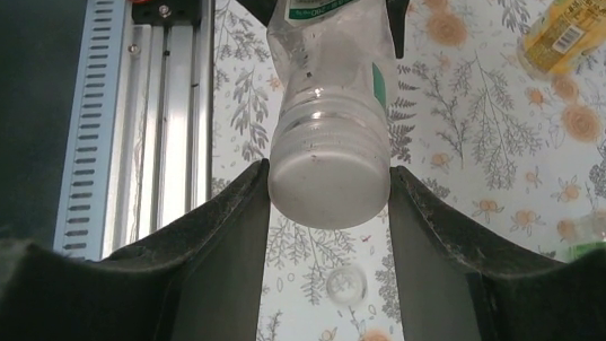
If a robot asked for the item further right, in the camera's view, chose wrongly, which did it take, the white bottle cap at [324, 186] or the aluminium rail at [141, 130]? the aluminium rail
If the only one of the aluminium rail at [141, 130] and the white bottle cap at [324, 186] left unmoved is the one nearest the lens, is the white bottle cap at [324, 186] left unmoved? yes
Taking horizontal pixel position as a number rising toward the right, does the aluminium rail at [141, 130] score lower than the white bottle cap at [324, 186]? yes
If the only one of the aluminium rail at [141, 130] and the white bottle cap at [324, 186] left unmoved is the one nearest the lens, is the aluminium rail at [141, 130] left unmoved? no
